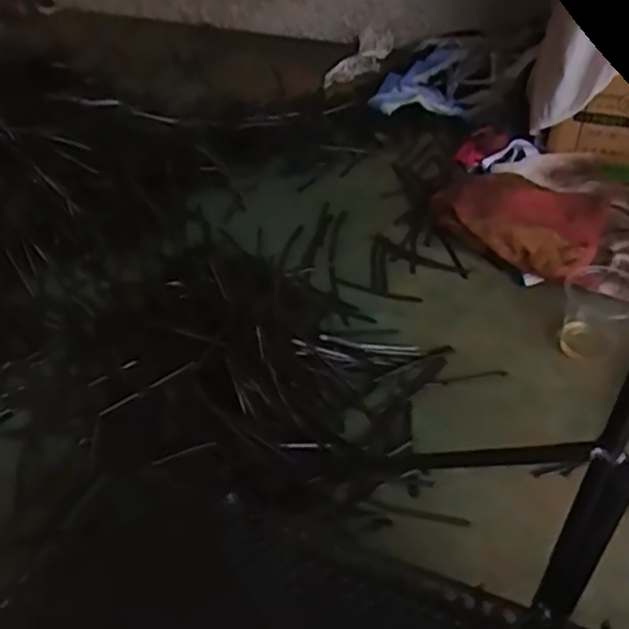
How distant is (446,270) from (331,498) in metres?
0.307

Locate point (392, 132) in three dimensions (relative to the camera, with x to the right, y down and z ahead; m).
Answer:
(0.112, -0.259, 0.934)

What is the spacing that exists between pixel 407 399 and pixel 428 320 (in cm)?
11.4

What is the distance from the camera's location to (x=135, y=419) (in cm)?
56.0

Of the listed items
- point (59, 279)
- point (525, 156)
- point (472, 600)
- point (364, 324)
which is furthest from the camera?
point (525, 156)

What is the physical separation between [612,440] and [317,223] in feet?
1.774

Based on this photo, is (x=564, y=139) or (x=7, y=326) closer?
(x=7, y=326)

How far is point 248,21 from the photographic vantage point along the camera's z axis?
1.327 m

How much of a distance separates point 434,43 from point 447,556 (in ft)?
2.690

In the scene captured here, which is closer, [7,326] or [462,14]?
[7,326]

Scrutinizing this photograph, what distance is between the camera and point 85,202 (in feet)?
2.421

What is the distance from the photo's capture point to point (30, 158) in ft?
2.286

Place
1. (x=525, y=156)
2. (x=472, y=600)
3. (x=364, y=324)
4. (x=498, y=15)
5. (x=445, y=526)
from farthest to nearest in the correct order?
1. (x=498, y=15)
2. (x=525, y=156)
3. (x=364, y=324)
4. (x=445, y=526)
5. (x=472, y=600)

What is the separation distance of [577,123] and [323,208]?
12.29 inches

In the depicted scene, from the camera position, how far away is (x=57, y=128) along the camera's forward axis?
76.4cm

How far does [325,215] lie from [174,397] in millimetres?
315

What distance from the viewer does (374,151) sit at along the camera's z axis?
905mm

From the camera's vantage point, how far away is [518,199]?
0.698 metres

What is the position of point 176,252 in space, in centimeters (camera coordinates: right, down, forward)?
(-16.2, -7.3, 77.1)

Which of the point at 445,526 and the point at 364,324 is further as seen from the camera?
the point at 364,324

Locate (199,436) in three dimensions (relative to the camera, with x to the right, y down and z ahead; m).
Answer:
(-0.095, 0.101, 0.540)

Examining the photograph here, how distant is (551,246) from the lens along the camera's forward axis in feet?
2.208

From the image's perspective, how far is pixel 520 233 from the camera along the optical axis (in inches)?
26.69
